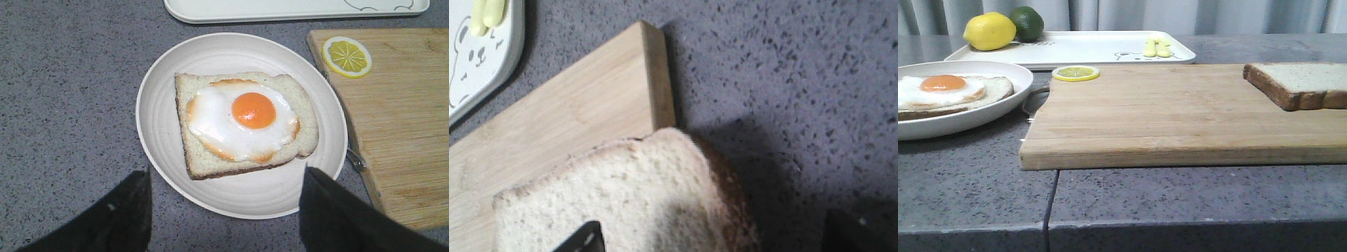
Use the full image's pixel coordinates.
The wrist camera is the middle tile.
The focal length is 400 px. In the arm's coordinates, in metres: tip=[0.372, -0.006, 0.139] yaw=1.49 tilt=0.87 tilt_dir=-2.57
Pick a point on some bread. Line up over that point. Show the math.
Bread: at (638, 227)
Where the gripper would land: (735, 246)
Offset right in the picture ≈ -0.039 m
Offset up in the picture ≈ 0.008 m
Picture right, in the arm's axes = (cos(yaw), sin(yaw)) = (cos(1.49), sin(1.49)) = (0.081, 0.997)
Picture up, in the arm's axes = (-sin(yaw), cos(yaw)) = (-0.997, 0.081)
Move = offset right · picture right + offset up · picture up = -0.039 · (0.081, 0.997) + 0.008 · (-0.997, 0.081) = (-0.011, -0.038) m
Target = tip + move = (0.372, -0.006) + (-0.011, -0.038) = (0.361, -0.044) m
Distance to move = √((-0.011)² + (-0.038)²) = 0.040 m
Lined up to begin with (within 0.02 m)? 0.040 ≥ 0.02, so no
